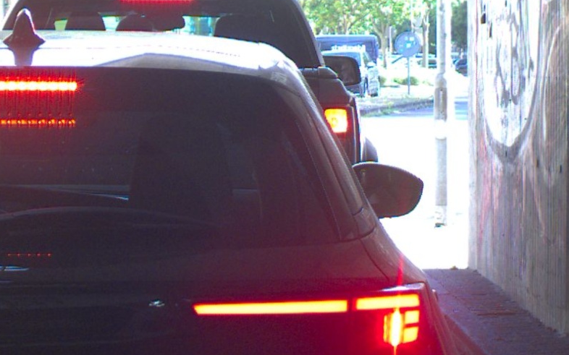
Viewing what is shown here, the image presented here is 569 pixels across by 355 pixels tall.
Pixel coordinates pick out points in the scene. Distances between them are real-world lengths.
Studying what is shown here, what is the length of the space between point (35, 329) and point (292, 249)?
0.50 metres

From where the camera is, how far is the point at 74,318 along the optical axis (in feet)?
14.2

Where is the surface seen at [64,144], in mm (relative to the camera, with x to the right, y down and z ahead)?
(-423, -64, 4757)

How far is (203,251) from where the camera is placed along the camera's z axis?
4.46m

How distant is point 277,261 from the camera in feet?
14.9

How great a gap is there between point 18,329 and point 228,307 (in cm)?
37

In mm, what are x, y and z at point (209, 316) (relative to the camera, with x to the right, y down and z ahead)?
(-129, 238, 4291)

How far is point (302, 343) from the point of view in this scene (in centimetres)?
435

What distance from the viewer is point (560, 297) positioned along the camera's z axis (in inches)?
504

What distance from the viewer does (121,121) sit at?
190 inches

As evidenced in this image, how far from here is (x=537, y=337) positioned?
38.4 ft

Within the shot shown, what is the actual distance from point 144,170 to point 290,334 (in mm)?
469

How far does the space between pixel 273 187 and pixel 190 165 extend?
16 cm

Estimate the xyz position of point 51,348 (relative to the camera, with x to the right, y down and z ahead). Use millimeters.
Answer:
(-404, 294, 4312)

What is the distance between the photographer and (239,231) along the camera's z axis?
4604 millimetres

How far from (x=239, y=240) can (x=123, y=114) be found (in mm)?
342

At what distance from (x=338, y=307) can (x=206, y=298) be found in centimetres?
24

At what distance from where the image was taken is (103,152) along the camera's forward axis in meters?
4.69
